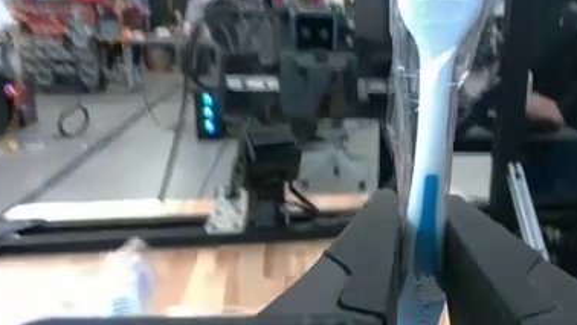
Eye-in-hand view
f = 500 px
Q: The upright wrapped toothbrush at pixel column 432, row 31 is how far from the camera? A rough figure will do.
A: Around 0.09 m.
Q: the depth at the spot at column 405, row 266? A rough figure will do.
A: I'd estimate 0.09 m.
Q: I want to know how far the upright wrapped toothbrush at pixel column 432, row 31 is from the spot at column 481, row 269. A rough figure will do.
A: approx 0.04 m
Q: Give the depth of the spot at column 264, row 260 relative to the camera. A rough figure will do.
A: Approximately 0.69 m.
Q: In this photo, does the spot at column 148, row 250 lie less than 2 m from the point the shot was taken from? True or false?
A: True
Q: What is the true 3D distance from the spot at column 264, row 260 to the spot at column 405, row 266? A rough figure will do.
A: Straight line: 0.61 m.
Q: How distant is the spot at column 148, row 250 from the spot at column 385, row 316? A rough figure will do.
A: Just about 0.71 m.
